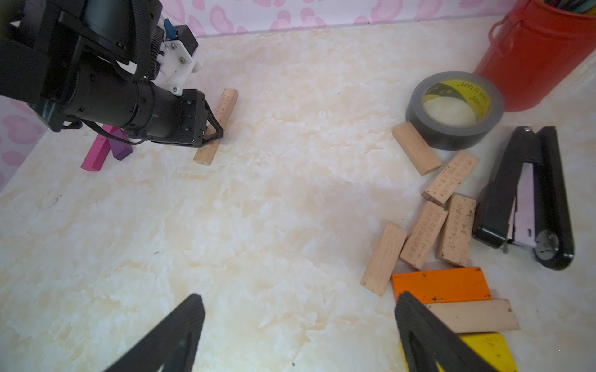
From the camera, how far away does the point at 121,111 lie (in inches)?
7.85

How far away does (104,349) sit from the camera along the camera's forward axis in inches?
10.69

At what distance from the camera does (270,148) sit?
1.137 ft

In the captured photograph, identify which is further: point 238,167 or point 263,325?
point 238,167

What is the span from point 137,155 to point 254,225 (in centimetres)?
28.5

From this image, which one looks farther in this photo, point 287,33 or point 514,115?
point 287,33

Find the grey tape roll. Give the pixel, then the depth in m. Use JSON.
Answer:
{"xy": [451, 139], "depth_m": 0.271}

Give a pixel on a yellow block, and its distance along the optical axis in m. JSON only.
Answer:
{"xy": [489, 351], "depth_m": 0.190}

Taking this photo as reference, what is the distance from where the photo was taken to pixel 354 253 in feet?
0.856

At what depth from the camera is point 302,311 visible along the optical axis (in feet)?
0.807

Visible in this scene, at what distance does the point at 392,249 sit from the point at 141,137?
1.037 feet

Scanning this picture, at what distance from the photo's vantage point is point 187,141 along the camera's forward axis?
272 millimetres

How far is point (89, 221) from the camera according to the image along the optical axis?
0.359 metres

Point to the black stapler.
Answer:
[552, 180]

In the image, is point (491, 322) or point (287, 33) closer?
point (491, 322)

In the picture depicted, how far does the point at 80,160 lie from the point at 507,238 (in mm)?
701

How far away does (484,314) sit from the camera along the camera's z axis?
202 mm

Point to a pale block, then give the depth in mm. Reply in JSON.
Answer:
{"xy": [477, 315], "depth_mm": 203}

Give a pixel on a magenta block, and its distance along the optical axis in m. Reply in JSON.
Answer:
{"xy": [97, 154], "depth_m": 0.398}

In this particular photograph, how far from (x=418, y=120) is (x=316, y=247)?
0.694ft

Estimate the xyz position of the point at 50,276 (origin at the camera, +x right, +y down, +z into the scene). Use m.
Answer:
(-0.389, 0.134, 0.331)

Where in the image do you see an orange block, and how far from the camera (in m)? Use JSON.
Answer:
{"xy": [440, 285], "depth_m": 0.219}

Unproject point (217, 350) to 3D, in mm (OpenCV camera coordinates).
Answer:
(-92, 182, 247)
